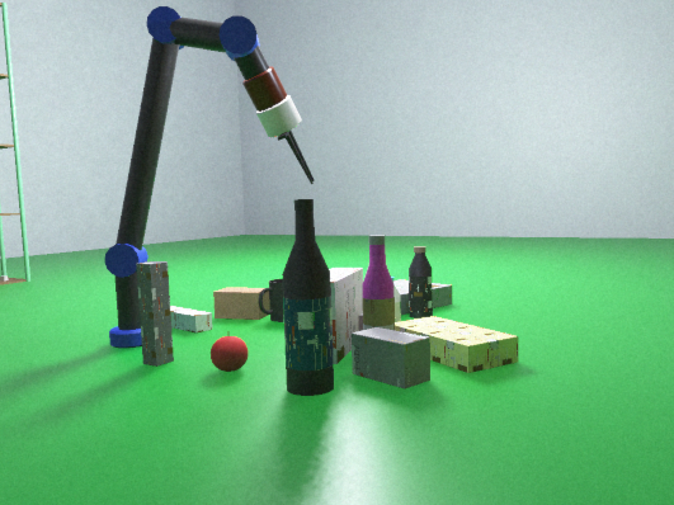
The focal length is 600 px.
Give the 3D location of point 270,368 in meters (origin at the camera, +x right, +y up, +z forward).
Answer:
(-0.119, -0.209, 1.081)

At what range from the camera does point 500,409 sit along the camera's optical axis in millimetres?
843

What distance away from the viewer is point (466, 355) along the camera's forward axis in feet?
3.343

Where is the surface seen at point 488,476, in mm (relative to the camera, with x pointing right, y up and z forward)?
(162, -240, 642)

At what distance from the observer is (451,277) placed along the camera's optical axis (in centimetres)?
222.2

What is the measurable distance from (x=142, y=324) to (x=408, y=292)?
2.295ft

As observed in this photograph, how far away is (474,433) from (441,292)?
2.912ft

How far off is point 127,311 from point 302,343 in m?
0.533

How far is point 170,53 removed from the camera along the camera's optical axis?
124.5 centimetres

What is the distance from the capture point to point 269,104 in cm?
119.8

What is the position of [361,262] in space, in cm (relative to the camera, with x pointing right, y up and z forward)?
(11.4, -4.6, 284.5)

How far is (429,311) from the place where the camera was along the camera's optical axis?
1.491m

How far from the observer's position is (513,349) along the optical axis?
3.501 ft

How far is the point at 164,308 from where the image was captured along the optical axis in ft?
3.701

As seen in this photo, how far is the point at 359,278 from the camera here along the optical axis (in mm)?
1261

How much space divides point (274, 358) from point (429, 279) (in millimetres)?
501
